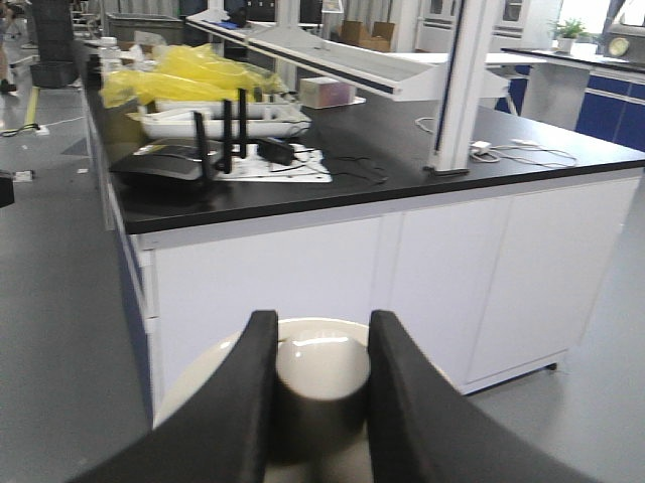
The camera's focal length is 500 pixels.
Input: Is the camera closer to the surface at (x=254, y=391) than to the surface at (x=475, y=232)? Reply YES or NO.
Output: YES
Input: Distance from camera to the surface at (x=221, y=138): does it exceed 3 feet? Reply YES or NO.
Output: YES
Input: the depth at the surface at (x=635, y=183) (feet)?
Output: 4.9
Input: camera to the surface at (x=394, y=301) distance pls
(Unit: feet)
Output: 4.1
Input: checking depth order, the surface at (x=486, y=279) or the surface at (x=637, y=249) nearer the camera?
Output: surface at (x=486, y=279)
